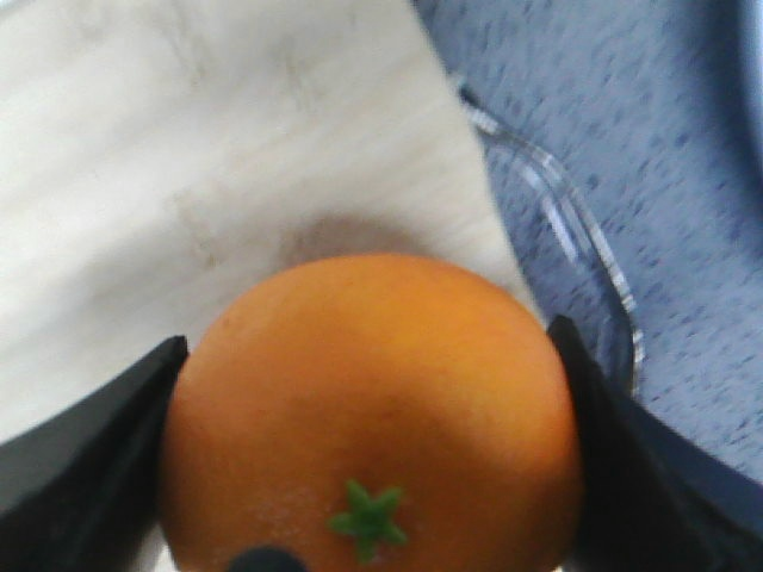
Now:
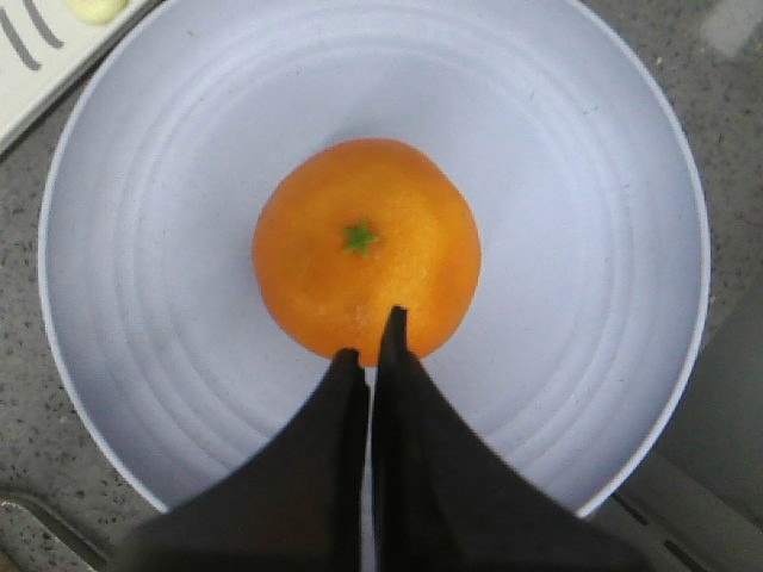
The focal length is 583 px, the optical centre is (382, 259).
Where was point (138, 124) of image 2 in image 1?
out of view
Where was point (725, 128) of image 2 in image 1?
out of view
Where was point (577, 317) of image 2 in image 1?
out of view
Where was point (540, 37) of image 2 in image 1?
out of view
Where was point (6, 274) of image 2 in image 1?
out of view
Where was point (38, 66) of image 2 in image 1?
out of view
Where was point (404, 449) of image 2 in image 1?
on the gripper
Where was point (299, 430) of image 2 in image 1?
on the gripper
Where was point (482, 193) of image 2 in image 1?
out of view
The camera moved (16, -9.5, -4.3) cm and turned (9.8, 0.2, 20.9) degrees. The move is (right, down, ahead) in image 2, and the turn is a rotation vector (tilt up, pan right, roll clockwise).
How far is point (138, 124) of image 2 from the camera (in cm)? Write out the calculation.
Same point in image 1: out of view, so can't triangulate
Depth by eye ≈ 21.1 cm
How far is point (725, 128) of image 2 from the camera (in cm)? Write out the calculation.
Same point in image 1: out of view, so can't triangulate
Depth by eye ≈ 24.4 cm
